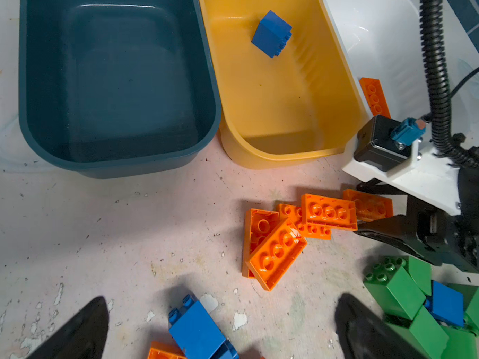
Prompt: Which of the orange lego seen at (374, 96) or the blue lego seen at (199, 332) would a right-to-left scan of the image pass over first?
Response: the orange lego

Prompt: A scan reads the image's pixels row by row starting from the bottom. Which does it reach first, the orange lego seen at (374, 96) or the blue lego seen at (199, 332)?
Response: the blue lego

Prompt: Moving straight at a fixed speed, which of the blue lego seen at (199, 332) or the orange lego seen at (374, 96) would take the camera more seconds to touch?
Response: the orange lego

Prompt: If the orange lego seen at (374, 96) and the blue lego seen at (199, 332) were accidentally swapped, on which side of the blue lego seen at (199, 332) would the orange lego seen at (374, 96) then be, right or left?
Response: left

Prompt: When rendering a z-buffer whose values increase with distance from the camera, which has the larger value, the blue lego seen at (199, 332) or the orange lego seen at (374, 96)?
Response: the orange lego

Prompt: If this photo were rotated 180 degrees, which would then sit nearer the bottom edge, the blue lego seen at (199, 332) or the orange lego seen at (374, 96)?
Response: the orange lego

